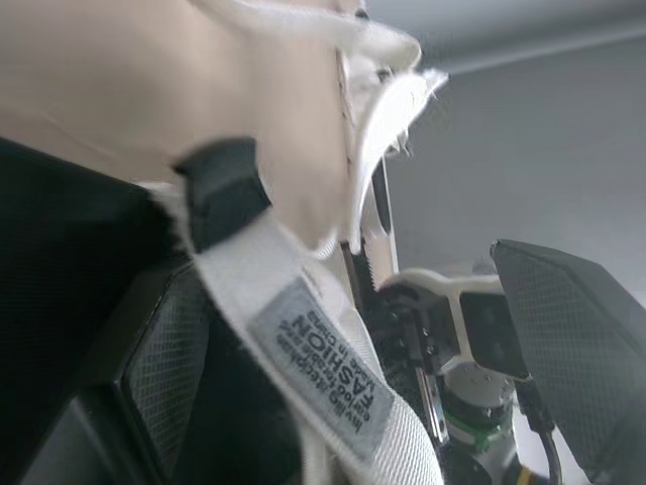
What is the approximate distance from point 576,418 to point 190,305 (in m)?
0.074

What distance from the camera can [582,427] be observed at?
68 millimetres

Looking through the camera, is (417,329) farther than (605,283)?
Yes

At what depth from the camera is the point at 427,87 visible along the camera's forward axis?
0.162m

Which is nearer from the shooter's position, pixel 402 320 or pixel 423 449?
pixel 423 449

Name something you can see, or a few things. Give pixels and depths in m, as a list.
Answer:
- labelled strap [323, 375]: 0.071 m

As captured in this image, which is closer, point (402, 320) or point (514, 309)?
point (514, 309)

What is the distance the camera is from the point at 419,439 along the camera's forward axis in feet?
0.243

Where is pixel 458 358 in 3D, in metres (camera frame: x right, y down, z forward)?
(0.074, 0.066, 0.221)

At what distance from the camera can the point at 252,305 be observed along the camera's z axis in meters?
0.073

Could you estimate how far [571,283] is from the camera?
0.230 feet

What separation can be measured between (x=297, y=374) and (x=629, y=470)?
0.053m

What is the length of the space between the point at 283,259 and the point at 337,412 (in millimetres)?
31

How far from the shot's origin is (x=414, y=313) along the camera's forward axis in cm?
22.4

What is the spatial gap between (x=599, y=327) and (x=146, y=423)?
2.89 inches

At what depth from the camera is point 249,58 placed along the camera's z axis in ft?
0.767

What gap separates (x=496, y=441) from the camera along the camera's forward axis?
0.320 m

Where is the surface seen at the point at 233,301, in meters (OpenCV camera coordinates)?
(-0.017, 0.011, 0.073)
